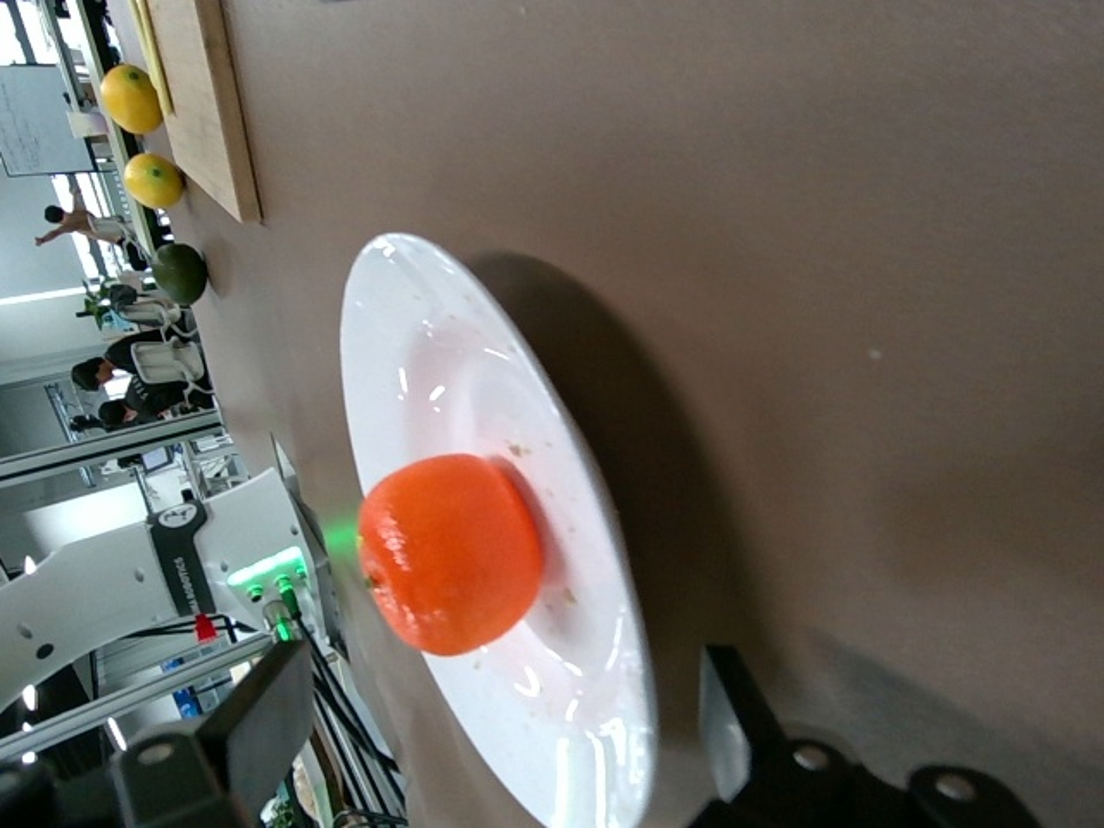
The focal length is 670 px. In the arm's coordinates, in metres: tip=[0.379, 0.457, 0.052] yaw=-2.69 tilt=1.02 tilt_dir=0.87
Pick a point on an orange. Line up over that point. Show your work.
Orange: pixel (451, 544)
Spot straight below the gripper: (612, 607)
Offset right in the picture ≈ -0.046 m
Offset up in the picture ≈ 0.003 m
Picture right, in the arm's axes = (cos(yaw), sin(yaw)) = (cos(-2.69), sin(-2.69)) = (-0.900, -0.436)
Picture up, in the arm's axes = (-sin(yaw), cos(yaw)) = (0.436, -0.900)
Move = offset right * picture right + offset up * picture up = -0.046 * (-0.900, -0.436) + 0.003 * (0.436, -0.900) = (0.043, 0.017) m
Goal = tip + move = (0.379, 0.457) + (0.043, 0.017) = (0.422, 0.474) m
Length of the move = sqrt(0.043^2 + 0.017^2) = 0.046 m
Already lined up (within 0.02 m)? 0.046 >= 0.02, so no
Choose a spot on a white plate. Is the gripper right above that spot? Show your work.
White plate: pixel (554, 699)
Spot straight below the gripper: (612, 607)
Offset right in the picture ≈ -0.028 m
Offset up in the picture ≈ -0.062 m
Picture right, in the arm's axes = (cos(yaw), sin(yaw)) = (cos(-2.69), sin(-2.69)) = (-0.900, -0.436)
Picture up, in the arm's axes = (-sin(yaw), cos(yaw)) = (0.436, -0.900)
Move = offset right * picture right + offset up * picture up = -0.028 * (-0.900, -0.436) + (-0.062) * (0.436, -0.900) = (-0.002, 0.068) m
Goal = tip + move = (0.379, 0.457) + (-0.002, 0.068) = (0.377, 0.525) m
Length of the move = sqrt((-0.002)^2 + 0.068^2) = 0.068 m
Lined up (within 0.02 m)? 0.068 >= 0.02, so no
